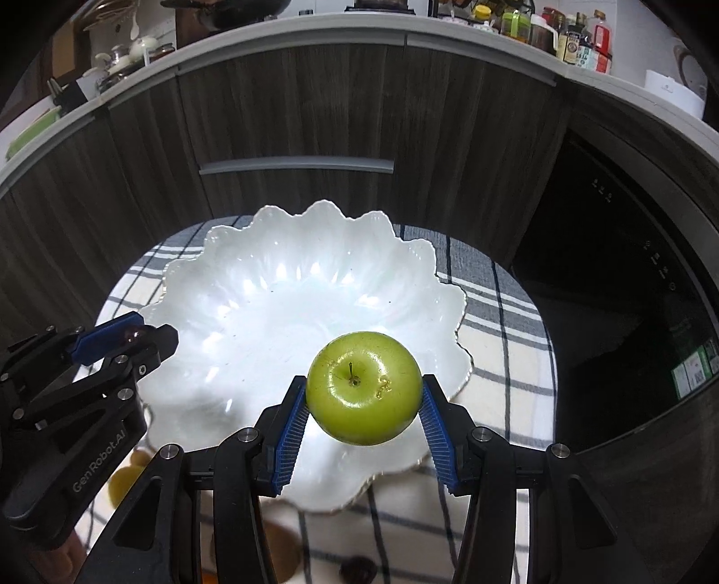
From this view, does the green apple appear wider than 3.1 centimetres? -> yes
For the green apple to reach the white scalloped bowl at <270, 290>, which vertical direction in the image does it need to move? -> up
For the green apple to reach the white scalloped bowl at <270, 290>, which depth direction relative to the camera is needed: farther or closer? -> farther
